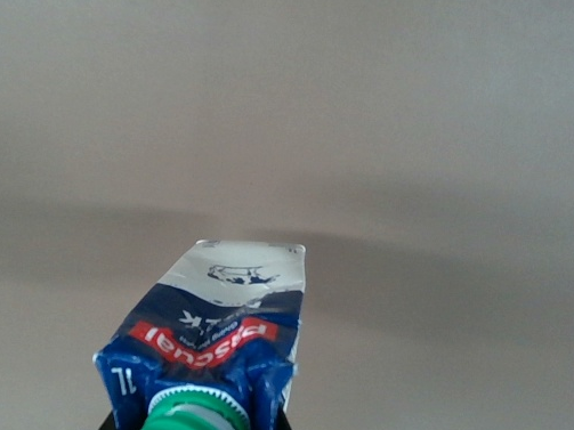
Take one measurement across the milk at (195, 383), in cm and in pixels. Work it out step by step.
True size: about 5.6 cm
Endpoints: (104, 383), (290, 383)
Apparent size = 290 - 104 = 186 px
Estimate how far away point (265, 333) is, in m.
0.146
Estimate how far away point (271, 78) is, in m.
0.383
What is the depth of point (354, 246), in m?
0.440
